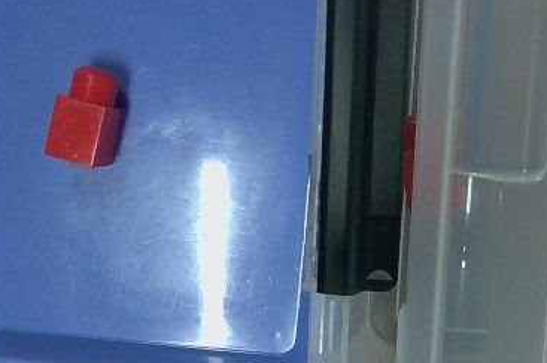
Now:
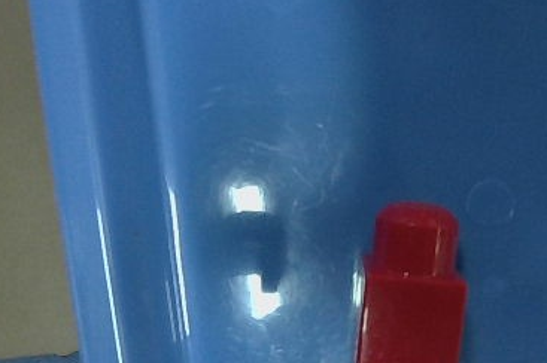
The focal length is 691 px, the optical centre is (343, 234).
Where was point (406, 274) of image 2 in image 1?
[79, 99]
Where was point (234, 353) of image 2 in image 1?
[3, 139]
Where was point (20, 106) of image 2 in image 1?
out of view
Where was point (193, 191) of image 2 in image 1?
out of view
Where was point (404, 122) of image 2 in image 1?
[108, 29]
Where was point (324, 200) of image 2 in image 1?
[61, 63]
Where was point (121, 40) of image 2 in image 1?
out of view
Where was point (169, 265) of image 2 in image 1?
out of view
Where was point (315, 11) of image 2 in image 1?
out of view
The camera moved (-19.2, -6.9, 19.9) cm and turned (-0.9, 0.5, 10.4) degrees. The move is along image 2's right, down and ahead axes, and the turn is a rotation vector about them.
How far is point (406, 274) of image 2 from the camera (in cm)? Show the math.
In image 1: (79, 99)
Lens distortion: small
Corrected for the turn = (79, 99) rotated by (0.9, -0.5, -10.4) degrees = (50, 138)
Disparity in x = 50 - 406 = -356 px
Pixels from centre = 50 - 343 = -293 px
Depth = (focal length * move right - pixels from centre * move ahead) / disparity = (691 * (-19.2) - (-293) * 19.9) / (-356) = (-13267.2 - (-5830.7)) / (-356) = -7436.5 / (-356) = 20.9 cm
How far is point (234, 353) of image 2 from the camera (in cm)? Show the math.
In image 1: (3, 139)
Lens distortion: small
Corrected for the turn = (3, 139) rotated by (0.9, -0.5, -10.4) degrees = (-18, 191)
Disparity in x = -18 - 234 = -252 px
Pixels from centre = -18 - 343 = -361 px
Depth = (focal length * move right - pixels from centre * move ahead) / disparity = (691 * (-19.2) - (-361) * 19.9) / (-252) = (-13267.2 - (-7183.9)) / (-252) = -6083.3 / (-252) = 24.1 cm
